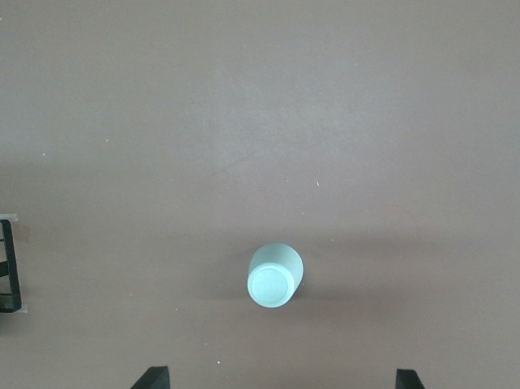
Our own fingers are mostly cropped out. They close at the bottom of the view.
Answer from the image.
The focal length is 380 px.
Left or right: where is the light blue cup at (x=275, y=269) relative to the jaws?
left
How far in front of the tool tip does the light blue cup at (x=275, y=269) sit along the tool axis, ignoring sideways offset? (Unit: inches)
11.4
